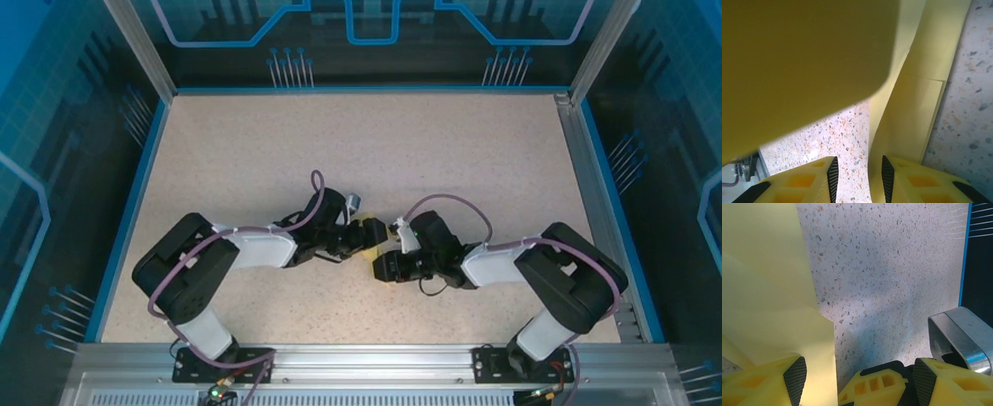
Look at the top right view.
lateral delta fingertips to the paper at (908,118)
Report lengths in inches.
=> Close to 1.0 inches to the right.
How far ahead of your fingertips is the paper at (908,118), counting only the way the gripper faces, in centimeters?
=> 1.0 centimeters in the pointing direction.
